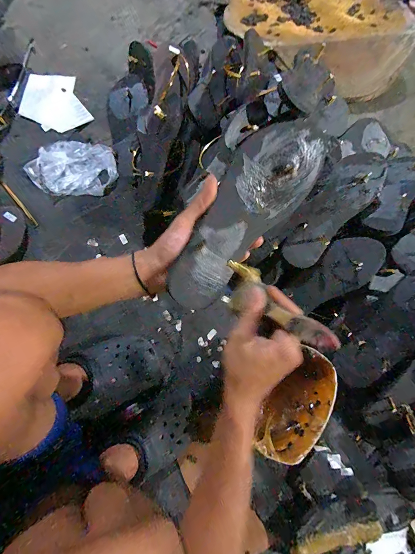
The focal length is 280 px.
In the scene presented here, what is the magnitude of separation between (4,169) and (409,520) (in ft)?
3.681

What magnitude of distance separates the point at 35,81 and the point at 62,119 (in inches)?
5.79

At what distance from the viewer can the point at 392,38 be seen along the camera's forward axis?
0.647 m

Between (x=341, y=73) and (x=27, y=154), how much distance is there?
0.780 meters

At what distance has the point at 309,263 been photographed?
1.676ft

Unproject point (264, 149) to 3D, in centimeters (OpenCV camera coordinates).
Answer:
(6.3, -14.0, 30.5)

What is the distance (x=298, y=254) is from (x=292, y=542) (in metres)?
0.506

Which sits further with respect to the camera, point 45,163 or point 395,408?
point 45,163

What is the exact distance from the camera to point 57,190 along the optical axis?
628mm

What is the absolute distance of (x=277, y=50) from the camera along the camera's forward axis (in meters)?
0.653

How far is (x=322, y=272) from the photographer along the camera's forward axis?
20.13 inches

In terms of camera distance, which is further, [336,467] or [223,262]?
[336,467]

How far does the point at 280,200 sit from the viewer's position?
1.090ft

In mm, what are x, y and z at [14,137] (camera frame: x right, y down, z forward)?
(-472, -341, 674)

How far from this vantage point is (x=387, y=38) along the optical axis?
2.127ft

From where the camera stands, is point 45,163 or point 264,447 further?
point 45,163

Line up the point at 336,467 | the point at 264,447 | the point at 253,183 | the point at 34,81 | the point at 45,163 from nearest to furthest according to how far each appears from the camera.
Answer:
the point at 253,183, the point at 264,447, the point at 336,467, the point at 45,163, the point at 34,81

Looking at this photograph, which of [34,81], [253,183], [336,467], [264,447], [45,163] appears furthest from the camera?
[34,81]

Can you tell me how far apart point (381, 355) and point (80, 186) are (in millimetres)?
711

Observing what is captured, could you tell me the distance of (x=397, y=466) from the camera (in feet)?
1.629

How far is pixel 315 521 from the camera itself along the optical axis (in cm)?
48.5

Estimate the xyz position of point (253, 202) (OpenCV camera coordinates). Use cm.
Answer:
(5.4, -8.7, 32.1)

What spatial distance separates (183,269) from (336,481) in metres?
0.501
